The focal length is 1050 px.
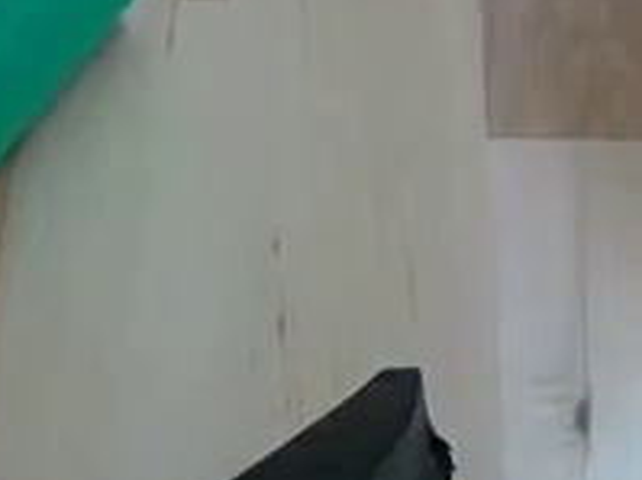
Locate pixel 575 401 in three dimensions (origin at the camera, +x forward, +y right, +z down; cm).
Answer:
(16.1, 4.0, 2.5)

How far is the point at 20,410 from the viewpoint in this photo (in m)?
0.163

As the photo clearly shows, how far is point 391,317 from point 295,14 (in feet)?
0.188

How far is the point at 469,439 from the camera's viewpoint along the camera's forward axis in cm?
15.9

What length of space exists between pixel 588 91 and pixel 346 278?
55 millimetres

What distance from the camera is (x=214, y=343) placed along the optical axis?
6.53 inches

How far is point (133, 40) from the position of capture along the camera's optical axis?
18.6 centimetres

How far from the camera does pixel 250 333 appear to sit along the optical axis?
6.54 inches

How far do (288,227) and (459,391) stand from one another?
0.124ft

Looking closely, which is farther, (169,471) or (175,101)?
(175,101)

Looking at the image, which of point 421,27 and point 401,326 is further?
point 421,27

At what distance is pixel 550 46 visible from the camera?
18.5cm

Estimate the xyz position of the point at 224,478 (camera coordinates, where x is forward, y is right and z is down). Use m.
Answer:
(0.158, -0.013, 0.035)

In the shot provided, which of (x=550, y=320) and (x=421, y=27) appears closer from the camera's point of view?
(x=550, y=320)

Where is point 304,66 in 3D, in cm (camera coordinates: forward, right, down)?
(18.4, -0.2, -3.0)

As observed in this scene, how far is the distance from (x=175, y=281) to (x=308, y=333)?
0.071 ft

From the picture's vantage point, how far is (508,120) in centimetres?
18.0

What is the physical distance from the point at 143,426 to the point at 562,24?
99mm

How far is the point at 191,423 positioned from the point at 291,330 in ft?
0.066

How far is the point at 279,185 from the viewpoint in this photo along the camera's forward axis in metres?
0.175

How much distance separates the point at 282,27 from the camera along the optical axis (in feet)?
0.612
